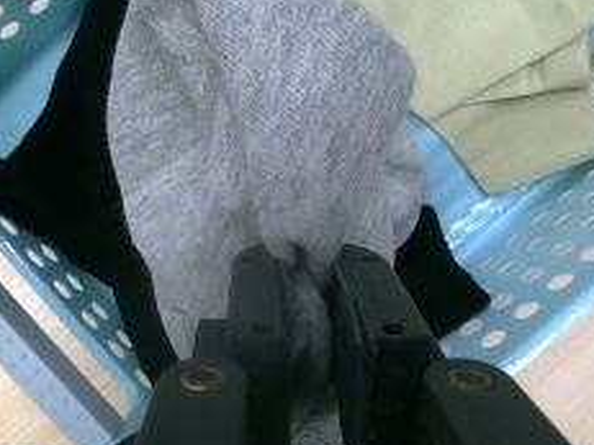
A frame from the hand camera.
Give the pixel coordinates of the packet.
I don't see any packet in this image.
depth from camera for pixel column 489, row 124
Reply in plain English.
Looking through the camera, pixel column 489, row 124 is about 257 mm away.
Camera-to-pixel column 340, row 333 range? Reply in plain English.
The camera is separated from pixel column 340, row 333 by 95 mm.
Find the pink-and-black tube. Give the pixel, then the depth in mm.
This image doesn't seem to have a pink-and-black tube in it.
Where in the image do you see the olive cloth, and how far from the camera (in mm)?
column 531, row 63, 248 mm
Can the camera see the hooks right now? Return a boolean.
false
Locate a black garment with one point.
column 55, row 189
